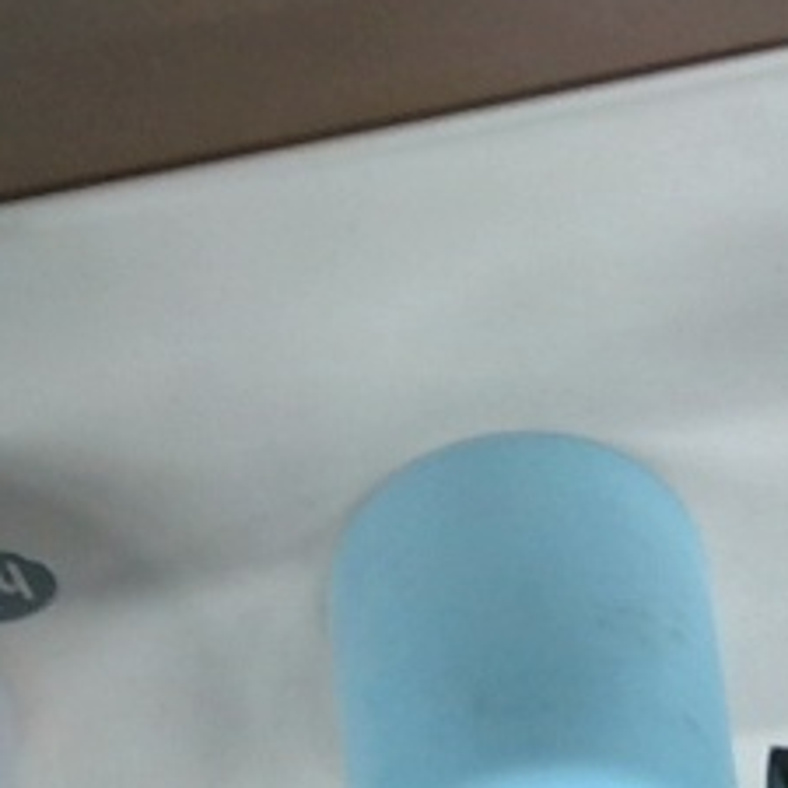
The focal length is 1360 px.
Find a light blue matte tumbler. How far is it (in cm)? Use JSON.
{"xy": [530, 740], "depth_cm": 19.6}
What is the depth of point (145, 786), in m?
0.28
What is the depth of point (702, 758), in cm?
20.3
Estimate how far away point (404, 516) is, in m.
0.25
